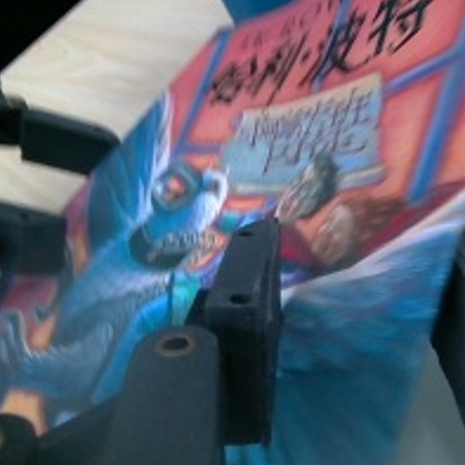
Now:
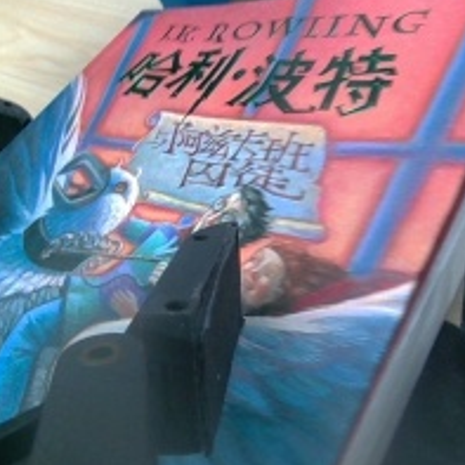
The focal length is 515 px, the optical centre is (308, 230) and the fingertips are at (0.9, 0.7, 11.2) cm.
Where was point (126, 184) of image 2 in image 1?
[216, 183]
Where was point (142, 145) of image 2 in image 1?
[229, 144]
